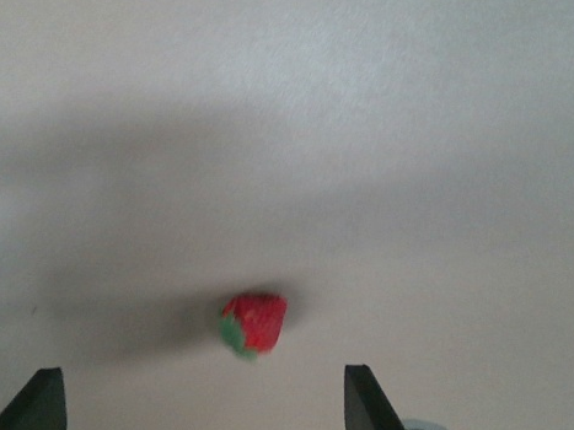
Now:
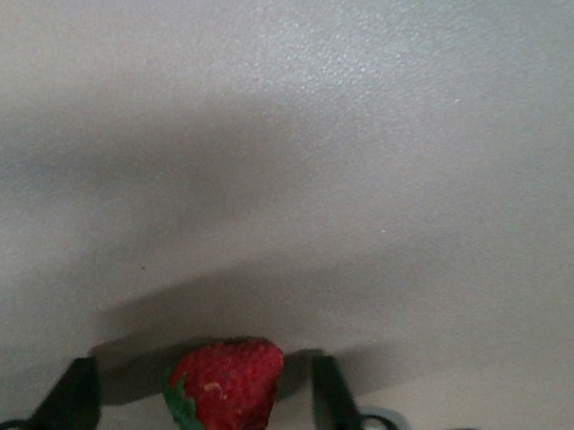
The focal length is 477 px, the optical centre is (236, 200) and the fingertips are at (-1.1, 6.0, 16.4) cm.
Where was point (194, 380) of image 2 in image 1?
[239, 312]
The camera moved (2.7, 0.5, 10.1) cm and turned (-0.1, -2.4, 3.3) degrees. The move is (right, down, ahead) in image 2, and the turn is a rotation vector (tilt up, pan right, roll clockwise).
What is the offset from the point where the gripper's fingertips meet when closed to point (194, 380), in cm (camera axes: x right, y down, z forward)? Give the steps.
In image 1: (239, 312)
Lens distortion: small
Without the rotation = (239, 312) rotated by (0.1, 2.4, -3.3) degrees = (265, 310)
Disparity in x = 265 - 194 = 71 px
Pixels from centre = 265 - 236 = 29 px
Depth = (focal length * move right - pixels from centre * move ahead) / disparity = (477 * 2.7 - 29 * 10.1) / 71 = (1287.9 - 292.9) / 71 = 995 / 71 = 14.0 cm
Right of the camera = (x - centre x) * depth / focal length = (194 - 236) * 14.0 / 477 = -1.2 cm
Down from the camera = (y - centre y) * depth / focal length = (380 - 200) * 14.0 / 477 = 5.3 cm
From the fingertips = (right, down, depth) - fingertips = (-1.2, 5.3, 14.0) - (-1.1, 6.0, 16.4) = (-0.1, -0.7, -2.4) cm
Between the fingers? yes
